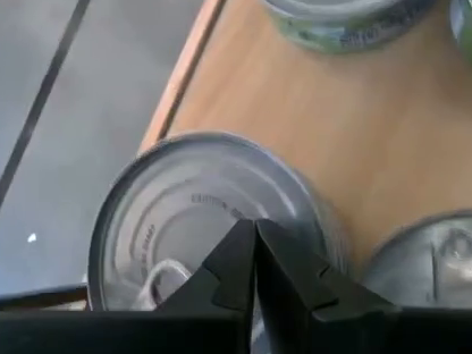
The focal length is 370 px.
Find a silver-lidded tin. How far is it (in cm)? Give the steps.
Pixel: (343, 7)
Opposite edges: (269, 9), (428, 9)
Apparent size = 428 - 269 = 159 px
Actual size: about 6.6 cm
Distance = focal length * actual size / apparent size = 370 * 6.6 / 159 = 15.4 cm
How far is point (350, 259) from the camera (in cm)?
15.2
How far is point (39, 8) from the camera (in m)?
1.767
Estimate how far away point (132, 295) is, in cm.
12.2
